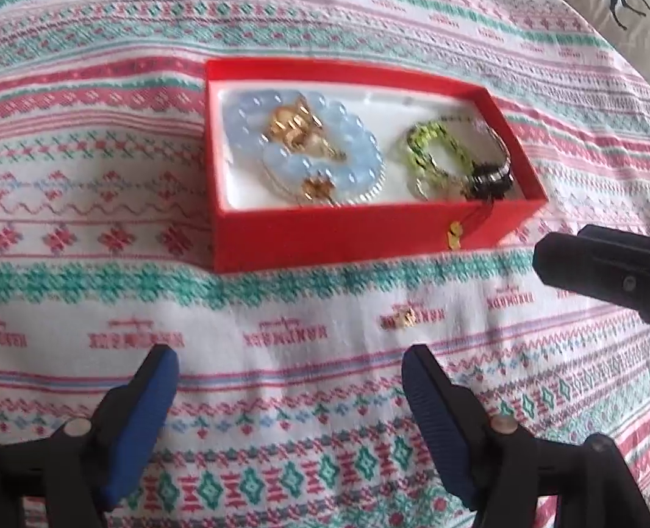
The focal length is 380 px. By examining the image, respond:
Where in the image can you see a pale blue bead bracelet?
(353,157)

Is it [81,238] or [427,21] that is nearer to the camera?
[81,238]

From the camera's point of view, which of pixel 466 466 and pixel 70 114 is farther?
pixel 70 114

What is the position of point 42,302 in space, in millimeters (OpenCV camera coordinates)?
(-120, 17, 127)

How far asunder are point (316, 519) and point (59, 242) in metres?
0.172

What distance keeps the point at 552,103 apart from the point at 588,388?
0.327m

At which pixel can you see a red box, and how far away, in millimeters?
[364,236], 173 millimeters

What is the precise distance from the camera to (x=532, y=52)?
1.250ft

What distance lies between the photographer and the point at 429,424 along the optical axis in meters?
0.093

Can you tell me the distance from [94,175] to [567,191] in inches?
14.41

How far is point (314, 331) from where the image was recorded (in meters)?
0.181

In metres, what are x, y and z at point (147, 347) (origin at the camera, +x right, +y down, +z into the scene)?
(-0.074, 0.036, 0.142)

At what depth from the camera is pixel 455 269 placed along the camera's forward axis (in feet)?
0.710

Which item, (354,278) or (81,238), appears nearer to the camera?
(81,238)

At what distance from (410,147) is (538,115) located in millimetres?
225

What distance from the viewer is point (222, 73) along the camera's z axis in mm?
169

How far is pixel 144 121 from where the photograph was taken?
0.623 ft

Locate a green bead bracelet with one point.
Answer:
[425,146]

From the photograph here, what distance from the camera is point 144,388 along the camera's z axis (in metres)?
0.085

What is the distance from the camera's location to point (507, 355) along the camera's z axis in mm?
207
